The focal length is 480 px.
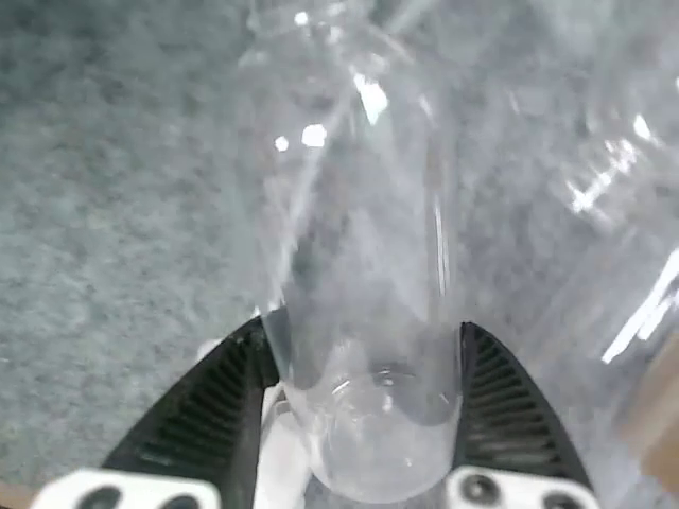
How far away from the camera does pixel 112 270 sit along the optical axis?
4.84 inches

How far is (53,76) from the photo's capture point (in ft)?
0.348

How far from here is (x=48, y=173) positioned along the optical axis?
0.371 ft

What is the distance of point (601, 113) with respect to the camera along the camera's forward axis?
124 millimetres

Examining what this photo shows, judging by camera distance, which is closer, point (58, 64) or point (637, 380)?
point (58, 64)

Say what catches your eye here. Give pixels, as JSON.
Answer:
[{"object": "clear topless bottle", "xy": [362, 244]}]

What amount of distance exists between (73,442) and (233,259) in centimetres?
7.5

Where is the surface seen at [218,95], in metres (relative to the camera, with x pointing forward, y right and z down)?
(0.111, -0.030, -0.037)

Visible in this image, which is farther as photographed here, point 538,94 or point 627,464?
point 627,464

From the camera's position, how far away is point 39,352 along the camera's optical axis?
12.9 cm

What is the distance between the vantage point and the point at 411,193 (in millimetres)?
114

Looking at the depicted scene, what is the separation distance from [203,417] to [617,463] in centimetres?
15.2

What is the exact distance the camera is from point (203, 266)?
0.125 m

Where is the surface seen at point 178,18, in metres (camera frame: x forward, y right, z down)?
(0.105, -0.037, -0.052)

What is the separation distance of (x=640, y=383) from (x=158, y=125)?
16.3 cm

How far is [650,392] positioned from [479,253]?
8.2 cm

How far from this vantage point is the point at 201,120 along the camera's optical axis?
11.3 cm
